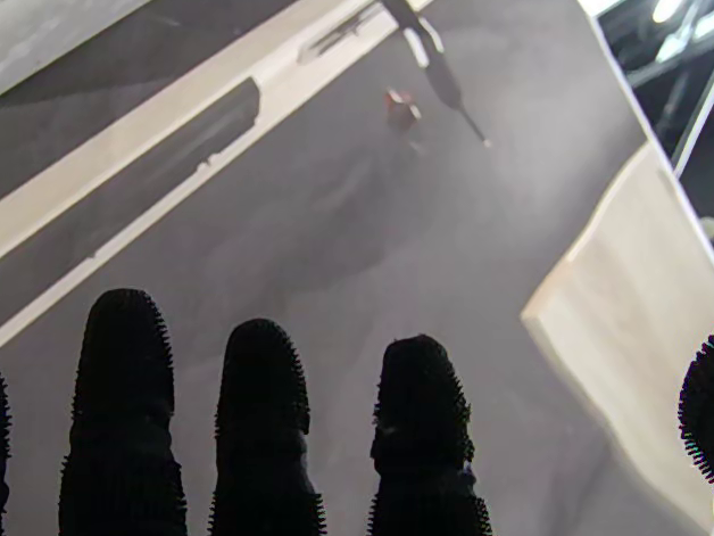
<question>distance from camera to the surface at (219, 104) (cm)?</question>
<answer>69.6</answer>
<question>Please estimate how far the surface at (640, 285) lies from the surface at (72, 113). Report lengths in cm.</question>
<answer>93.3</answer>
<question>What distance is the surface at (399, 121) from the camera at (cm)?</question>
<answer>85.6</answer>
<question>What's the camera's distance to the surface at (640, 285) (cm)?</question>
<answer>111.7</answer>
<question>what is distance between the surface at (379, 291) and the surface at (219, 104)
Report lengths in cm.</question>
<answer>29.0</answer>
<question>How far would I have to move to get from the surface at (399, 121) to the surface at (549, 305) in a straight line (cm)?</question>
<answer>35.4</answer>
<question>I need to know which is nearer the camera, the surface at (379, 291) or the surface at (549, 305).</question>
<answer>surface at (379, 291)</answer>
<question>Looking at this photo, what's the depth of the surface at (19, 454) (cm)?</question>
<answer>49.2</answer>
